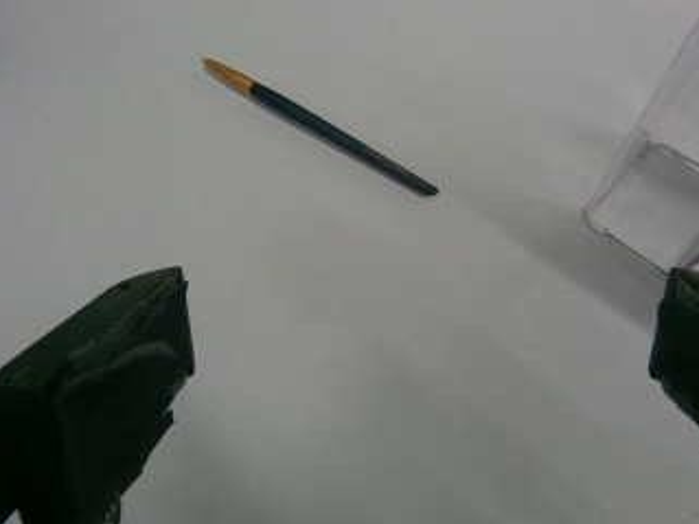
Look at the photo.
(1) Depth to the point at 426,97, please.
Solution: around 0.233 m
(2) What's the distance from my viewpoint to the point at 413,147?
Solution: around 0.221 m
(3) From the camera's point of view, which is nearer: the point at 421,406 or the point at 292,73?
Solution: the point at 421,406
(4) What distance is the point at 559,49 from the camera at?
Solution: around 0.238 m
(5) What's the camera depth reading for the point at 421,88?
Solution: around 0.237 m
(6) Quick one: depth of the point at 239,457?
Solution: around 0.171 m
